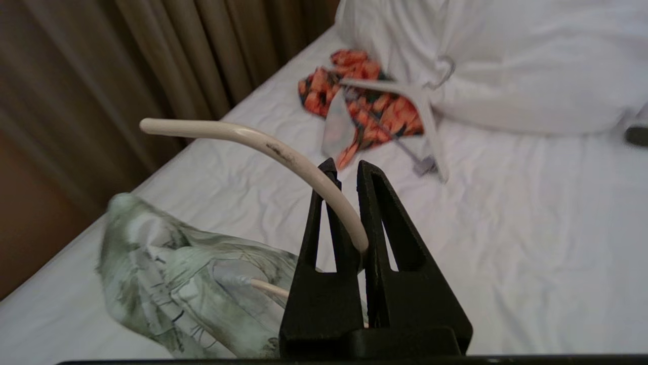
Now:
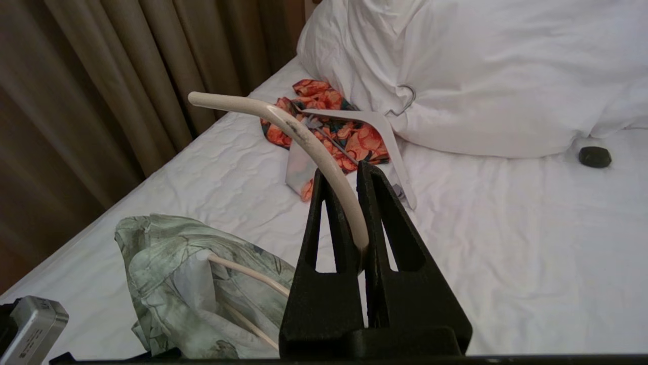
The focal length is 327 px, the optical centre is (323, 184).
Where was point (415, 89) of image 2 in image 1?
[454, 61]
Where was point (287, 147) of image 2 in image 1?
[324, 115]
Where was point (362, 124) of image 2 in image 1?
[398, 97]
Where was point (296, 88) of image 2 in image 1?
[334, 58]
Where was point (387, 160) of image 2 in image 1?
[421, 133]
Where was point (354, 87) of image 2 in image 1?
[392, 57]
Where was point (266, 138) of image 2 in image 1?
[303, 107]
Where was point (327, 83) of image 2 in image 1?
[364, 53]
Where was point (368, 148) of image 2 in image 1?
[404, 120]
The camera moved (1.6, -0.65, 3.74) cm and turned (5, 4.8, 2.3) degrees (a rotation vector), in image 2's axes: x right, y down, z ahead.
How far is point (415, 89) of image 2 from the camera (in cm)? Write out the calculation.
Match in image 1: (454, 61)
Lens distortion: small
Without the rotation = (454, 61) rotated by (-5, -4.8, -2.3) degrees = (416, 91)
Parallax in y = 91 - 89 = 2 px, too small to triangulate
Depth ≈ 79.8 cm
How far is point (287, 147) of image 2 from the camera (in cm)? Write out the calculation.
Match in image 1: (324, 115)
Lens distortion: small
Without the rotation = (324, 115) rotated by (-5, -4.8, -2.3) degrees = (295, 145)
Parallax in x = 295 - 287 = 8 px, too small to triangulate
Depth ≈ 88.3 cm
